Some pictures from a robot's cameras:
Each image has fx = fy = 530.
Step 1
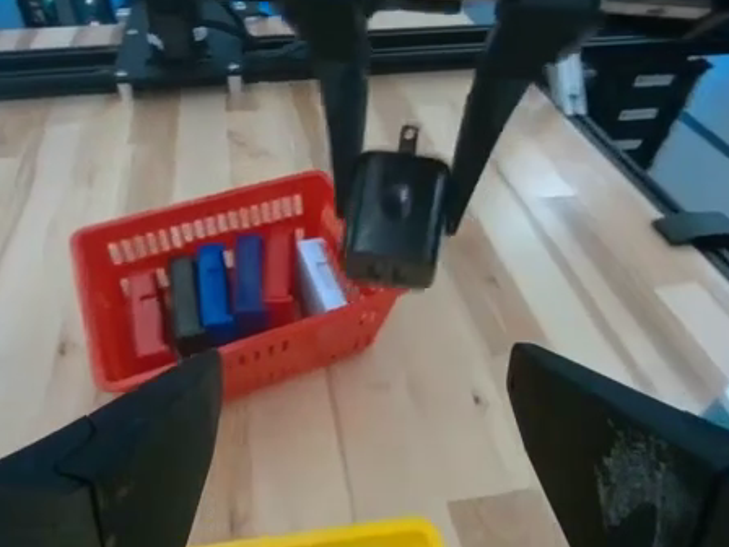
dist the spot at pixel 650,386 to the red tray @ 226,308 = 23.4 cm
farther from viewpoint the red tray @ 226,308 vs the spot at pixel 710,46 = The spot at pixel 710,46
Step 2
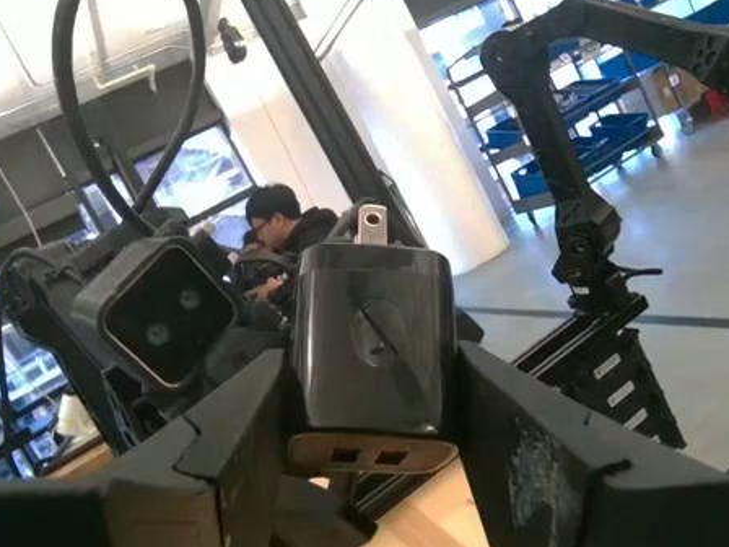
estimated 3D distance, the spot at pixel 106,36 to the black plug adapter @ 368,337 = 449.8 cm
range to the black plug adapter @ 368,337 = 9.6 cm
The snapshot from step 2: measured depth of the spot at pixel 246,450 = 6.7 cm
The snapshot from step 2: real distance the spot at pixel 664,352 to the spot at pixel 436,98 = 278.9 cm
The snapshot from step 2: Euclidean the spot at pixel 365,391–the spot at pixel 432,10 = 501.5 cm
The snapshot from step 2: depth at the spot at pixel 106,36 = 375.6 cm
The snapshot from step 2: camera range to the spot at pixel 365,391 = 9.2 cm
